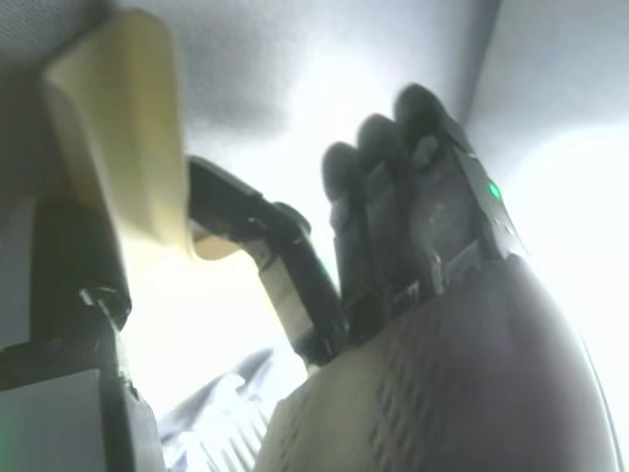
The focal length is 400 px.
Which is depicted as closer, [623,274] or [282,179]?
[282,179]

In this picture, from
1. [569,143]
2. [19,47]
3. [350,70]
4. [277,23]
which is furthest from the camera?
[569,143]

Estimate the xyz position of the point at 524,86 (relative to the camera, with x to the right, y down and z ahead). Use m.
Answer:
(0.153, -0.109, 0.286)

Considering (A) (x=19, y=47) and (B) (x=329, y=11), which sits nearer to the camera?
(A) (x=19, y=47)

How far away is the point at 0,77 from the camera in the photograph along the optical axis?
0.108m

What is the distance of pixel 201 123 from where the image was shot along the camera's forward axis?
158 mm

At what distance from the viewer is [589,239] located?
30.0 centimetres

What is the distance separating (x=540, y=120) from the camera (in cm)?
28.6

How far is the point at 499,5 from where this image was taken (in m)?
0.280

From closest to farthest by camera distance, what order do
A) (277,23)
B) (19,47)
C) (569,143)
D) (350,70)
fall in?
(19,47) → (277,23) → (350,70) → (569,143)

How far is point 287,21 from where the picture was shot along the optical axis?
0.164 metres

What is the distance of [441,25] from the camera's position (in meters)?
0.242

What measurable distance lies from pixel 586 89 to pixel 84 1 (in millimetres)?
277

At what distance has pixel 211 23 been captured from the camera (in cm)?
14.2

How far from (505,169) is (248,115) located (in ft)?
0.804

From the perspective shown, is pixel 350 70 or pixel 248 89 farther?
pixel 350 70

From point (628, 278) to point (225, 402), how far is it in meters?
0.319

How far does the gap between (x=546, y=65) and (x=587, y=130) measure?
5.3 cm

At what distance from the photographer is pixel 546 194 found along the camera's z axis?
310 millimetres

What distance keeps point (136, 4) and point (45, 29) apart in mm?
25

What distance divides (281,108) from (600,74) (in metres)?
0.209

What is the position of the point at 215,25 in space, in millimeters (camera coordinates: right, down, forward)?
(-32, -69, 143)

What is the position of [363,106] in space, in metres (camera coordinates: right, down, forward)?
(0.027, -0.071, 0.225)
